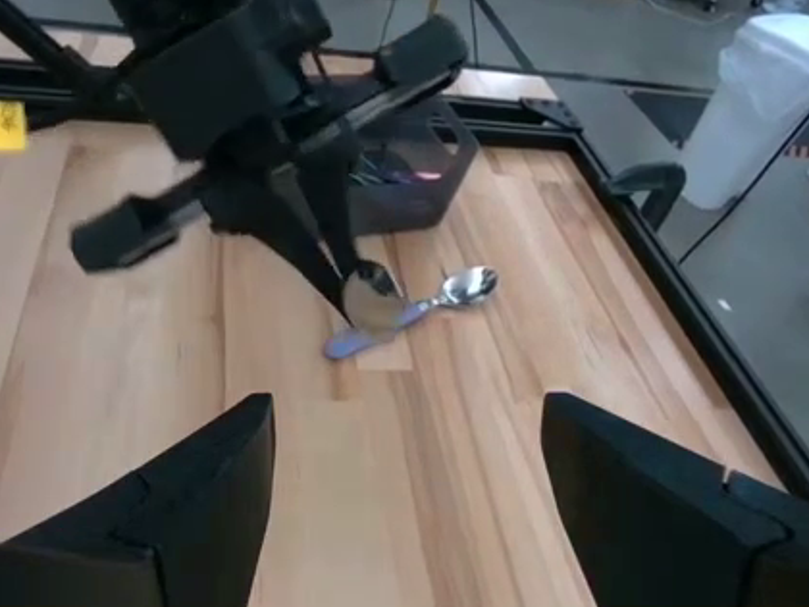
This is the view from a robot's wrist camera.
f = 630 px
**Question:** Which is the shorter reach from the fingertips, the silver spoon located at (469, 286) or the lilac handle located at (349, 349)?
**Answer:** lilac handle

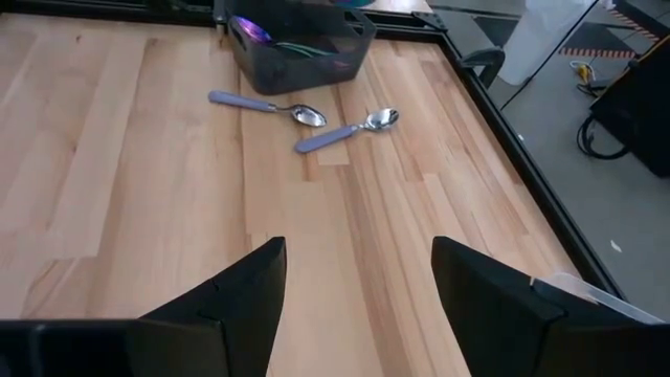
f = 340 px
**Question:** Which is the shorter reach from the fingertips, the silver spoon located at (382, 118) or the lilac handle located at (325, 139)?
**Answer:** lilac handle

